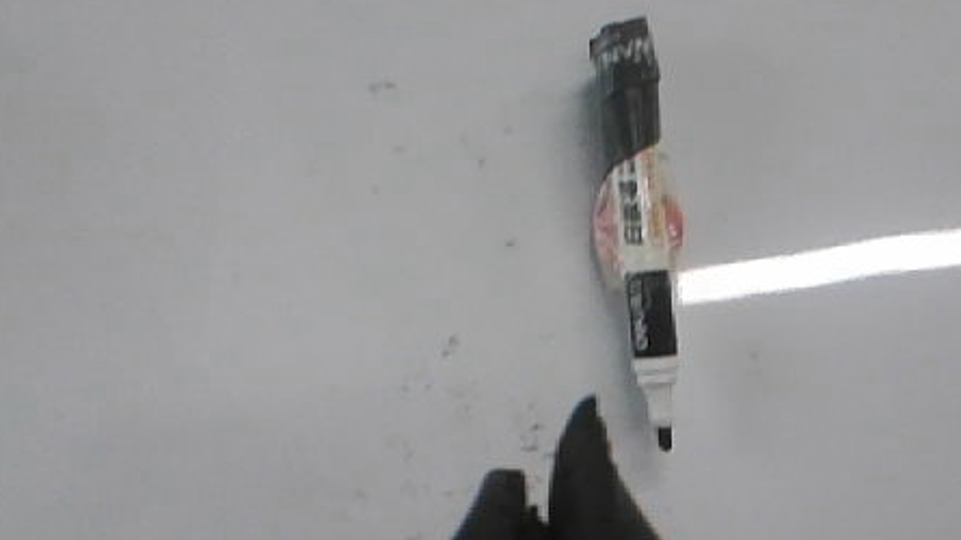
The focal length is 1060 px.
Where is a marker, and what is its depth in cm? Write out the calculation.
Location: (633, 214)
Endpoints: (632, 20), (641, 385)
Span in the image = √((641 - 632)² + (385 - 20)²) = 365 px
True span ≈ 11.6 cm
Depth = focal length · true span / span in the image = 1060 · 11.6 / 365 = 33.7 cm
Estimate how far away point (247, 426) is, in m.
0.37
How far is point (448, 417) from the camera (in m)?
0.36
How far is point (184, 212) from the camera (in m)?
0.37
